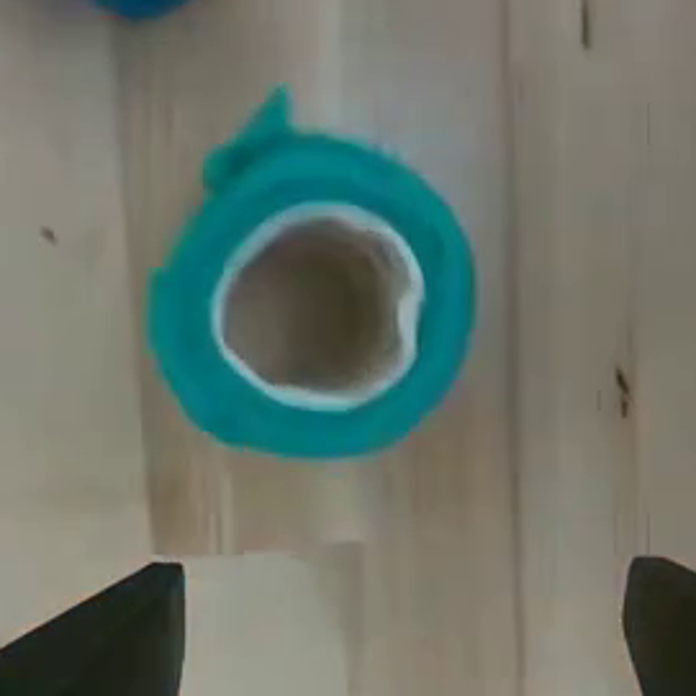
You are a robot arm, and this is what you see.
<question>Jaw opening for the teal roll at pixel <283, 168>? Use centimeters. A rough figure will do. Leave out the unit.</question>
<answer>4</answer>
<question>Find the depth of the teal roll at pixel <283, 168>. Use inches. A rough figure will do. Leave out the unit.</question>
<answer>4</answer>
